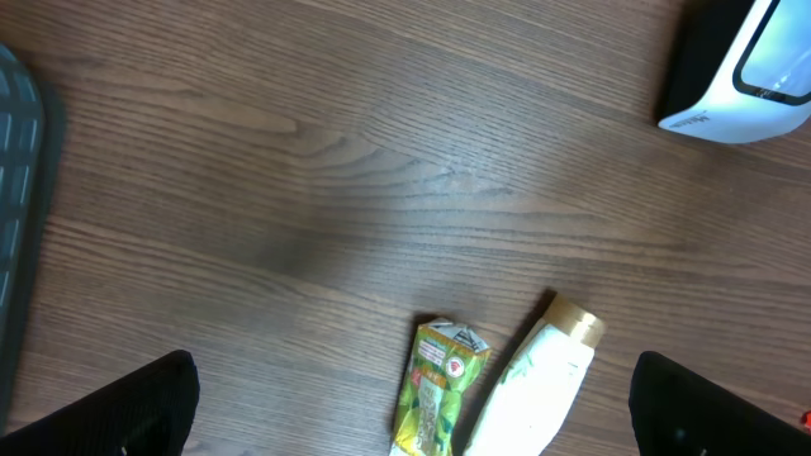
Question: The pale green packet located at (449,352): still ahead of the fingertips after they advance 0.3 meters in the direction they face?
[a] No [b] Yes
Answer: a

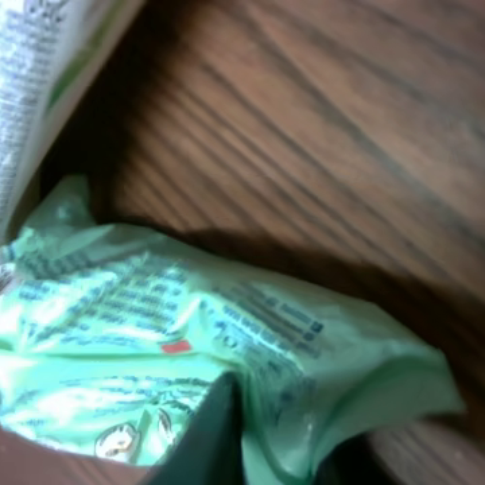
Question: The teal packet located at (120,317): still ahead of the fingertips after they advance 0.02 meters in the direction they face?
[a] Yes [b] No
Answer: b

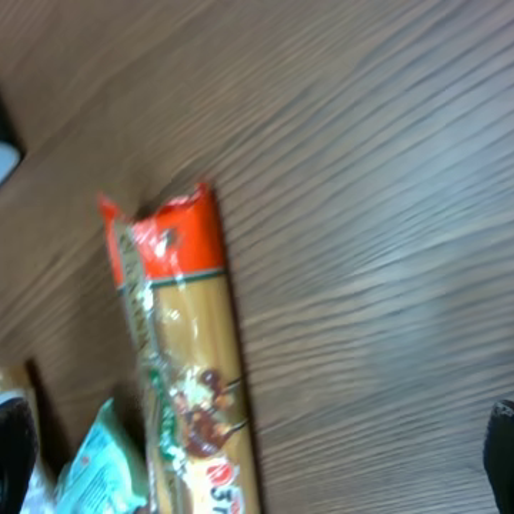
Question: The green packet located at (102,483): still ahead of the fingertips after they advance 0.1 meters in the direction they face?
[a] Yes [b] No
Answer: a

